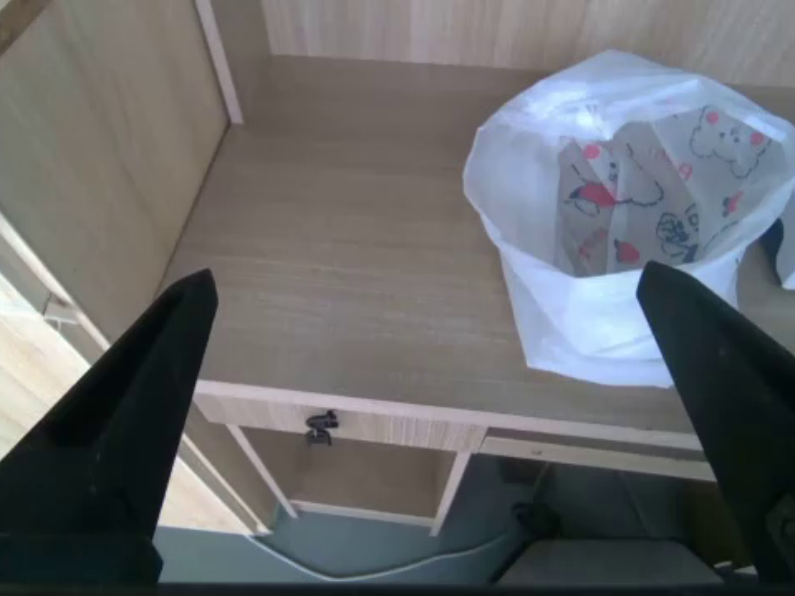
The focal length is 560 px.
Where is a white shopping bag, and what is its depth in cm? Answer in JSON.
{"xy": [592, 331], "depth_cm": 40.8}
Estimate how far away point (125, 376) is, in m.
0.10
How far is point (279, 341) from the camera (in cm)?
48.1
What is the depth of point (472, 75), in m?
0.69
